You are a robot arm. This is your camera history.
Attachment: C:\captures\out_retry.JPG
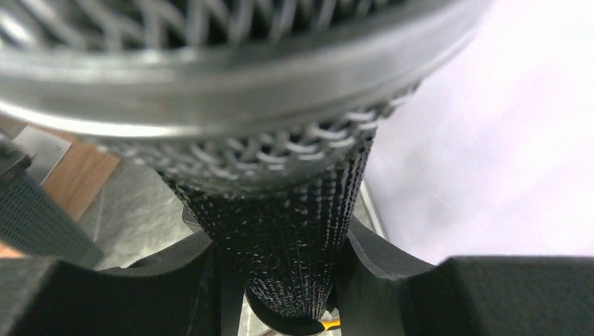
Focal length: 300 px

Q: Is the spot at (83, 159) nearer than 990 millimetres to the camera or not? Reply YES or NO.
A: YES
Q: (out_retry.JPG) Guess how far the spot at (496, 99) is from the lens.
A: 291 millimetres
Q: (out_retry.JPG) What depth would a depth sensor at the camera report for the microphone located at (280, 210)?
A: 67 millimetres
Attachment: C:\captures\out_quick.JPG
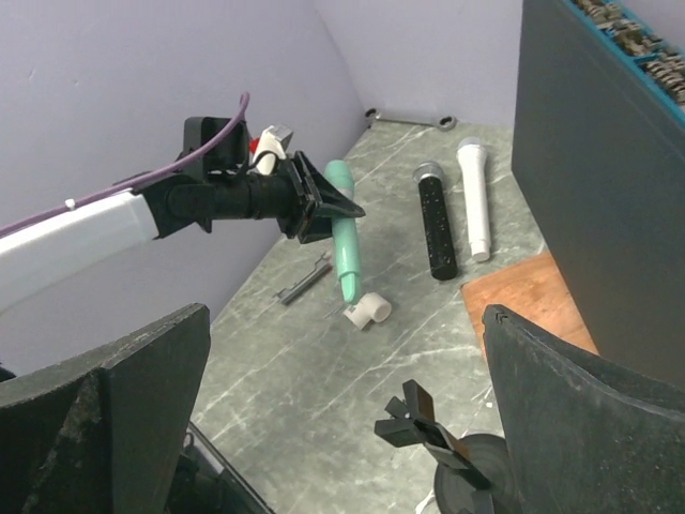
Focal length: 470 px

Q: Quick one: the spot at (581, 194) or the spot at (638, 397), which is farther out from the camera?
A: The spot at (581, 194)
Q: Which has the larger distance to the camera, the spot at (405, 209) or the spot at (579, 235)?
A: The spot at (405, 209)
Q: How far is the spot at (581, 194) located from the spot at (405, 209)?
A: 367 millimetres
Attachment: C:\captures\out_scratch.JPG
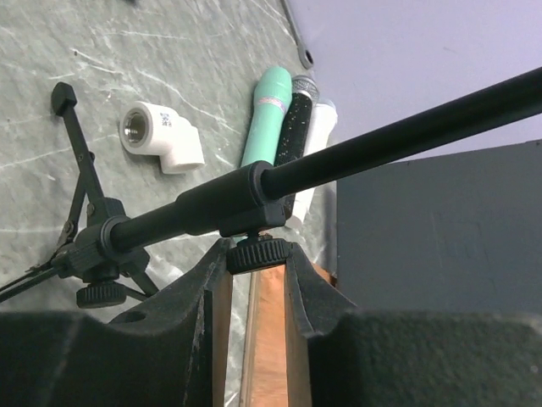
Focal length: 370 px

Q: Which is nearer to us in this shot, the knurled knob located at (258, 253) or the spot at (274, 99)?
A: The knurled knob located at (258, 253)
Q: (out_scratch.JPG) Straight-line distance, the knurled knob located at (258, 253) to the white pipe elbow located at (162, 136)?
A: 167 millimetres
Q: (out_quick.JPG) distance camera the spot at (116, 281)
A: 762 millimetres
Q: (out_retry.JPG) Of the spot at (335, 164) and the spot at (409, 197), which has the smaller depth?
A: The spot at (335, 164)
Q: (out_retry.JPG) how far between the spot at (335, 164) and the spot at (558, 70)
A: 273 millimetres
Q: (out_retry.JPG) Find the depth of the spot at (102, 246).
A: 426 millimetres
